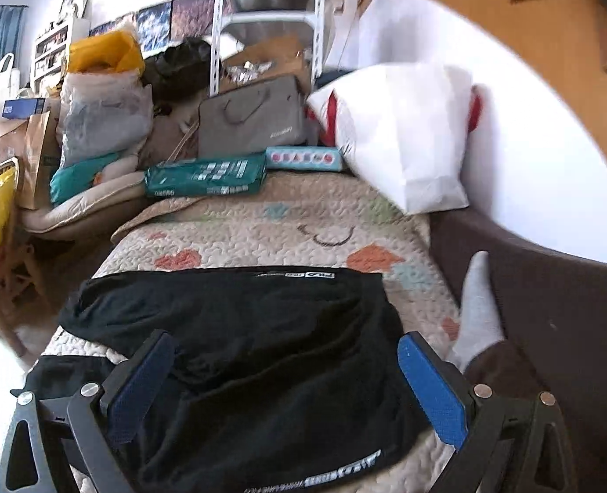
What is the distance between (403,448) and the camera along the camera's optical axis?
0.647 feet

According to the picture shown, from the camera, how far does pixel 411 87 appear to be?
1.537ft

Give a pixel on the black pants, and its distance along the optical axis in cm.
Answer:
(242, 372), 27.5 cm

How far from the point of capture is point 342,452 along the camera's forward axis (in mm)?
207

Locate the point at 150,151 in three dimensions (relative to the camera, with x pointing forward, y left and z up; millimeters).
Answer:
(819, 547, 349)

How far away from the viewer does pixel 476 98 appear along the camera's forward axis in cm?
49.9

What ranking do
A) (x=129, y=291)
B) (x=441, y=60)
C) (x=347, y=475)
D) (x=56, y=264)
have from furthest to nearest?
(x=56, y=264) > (x=441, y=60) > (x=129, y=291) > (x=347, y=475)

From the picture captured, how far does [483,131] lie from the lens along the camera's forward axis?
1.690ft

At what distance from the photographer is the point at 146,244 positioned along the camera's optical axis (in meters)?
0.514

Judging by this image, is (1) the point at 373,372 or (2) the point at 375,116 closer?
(1) the point at 373,372

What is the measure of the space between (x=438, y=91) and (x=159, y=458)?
74.1 centimetres

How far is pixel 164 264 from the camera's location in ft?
1.517

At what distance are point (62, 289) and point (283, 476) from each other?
122.0cm

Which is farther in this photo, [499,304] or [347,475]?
[499,304]

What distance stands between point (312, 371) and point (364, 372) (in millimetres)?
60

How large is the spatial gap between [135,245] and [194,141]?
0.518 m

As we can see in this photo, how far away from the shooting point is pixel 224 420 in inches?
8.91

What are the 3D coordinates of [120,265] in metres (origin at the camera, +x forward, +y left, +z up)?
(0.448, 0.364, -0.037)

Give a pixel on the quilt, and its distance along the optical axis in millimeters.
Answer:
(254, 233), 566 millimeters
